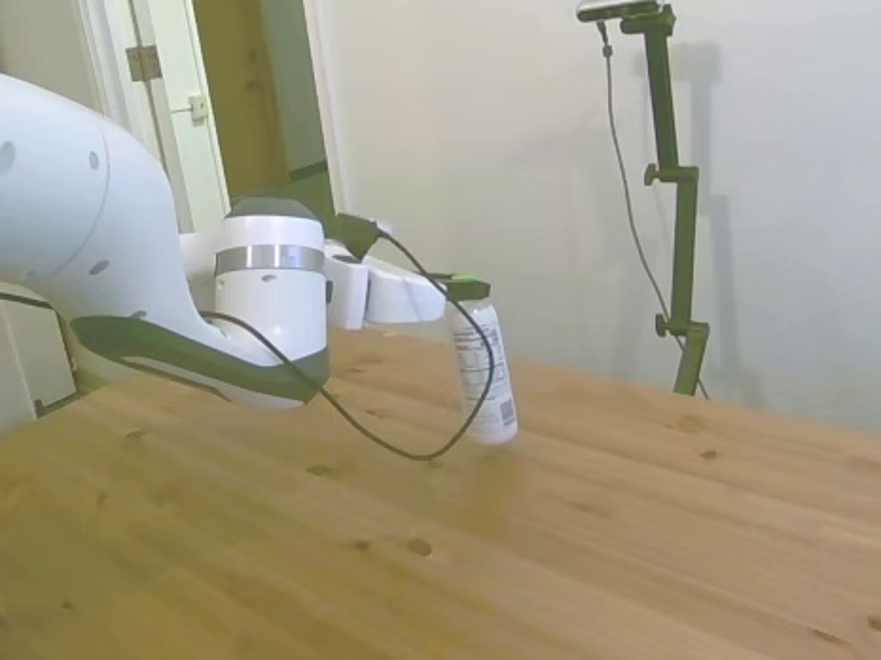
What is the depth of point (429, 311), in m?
0.71
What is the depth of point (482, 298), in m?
0.83
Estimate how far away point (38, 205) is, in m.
0.47
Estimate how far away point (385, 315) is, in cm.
70.3
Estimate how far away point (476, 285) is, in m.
0.82
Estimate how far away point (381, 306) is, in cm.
70.3
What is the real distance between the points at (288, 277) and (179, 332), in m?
0.10
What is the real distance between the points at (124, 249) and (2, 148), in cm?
9.8
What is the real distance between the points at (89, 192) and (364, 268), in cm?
27.9
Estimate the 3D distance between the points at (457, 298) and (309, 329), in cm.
26.5
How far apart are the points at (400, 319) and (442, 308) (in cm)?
4.4
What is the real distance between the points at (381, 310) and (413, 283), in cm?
3.9
